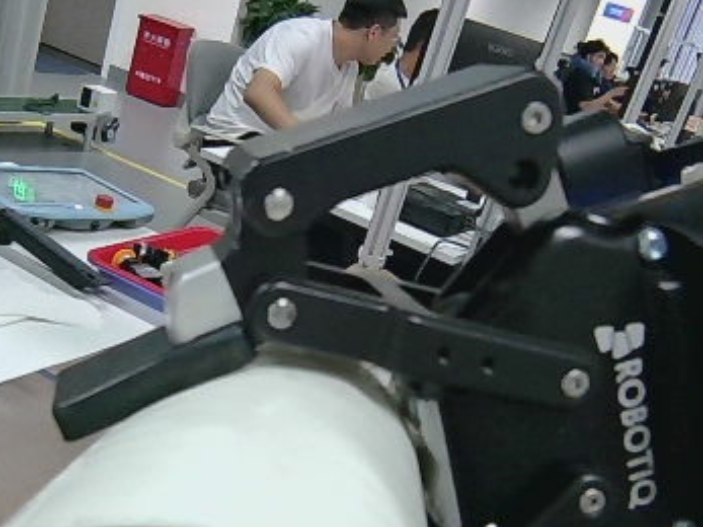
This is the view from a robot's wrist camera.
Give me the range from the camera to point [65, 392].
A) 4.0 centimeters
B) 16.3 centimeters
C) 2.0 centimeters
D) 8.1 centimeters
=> B
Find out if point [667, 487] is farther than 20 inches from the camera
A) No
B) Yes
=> A
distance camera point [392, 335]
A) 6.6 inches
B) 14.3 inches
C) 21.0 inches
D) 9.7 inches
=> A
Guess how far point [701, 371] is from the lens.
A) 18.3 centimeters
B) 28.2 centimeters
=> A
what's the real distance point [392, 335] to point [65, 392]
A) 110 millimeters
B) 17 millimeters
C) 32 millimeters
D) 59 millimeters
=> D
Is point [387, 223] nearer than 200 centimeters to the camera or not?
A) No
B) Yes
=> B
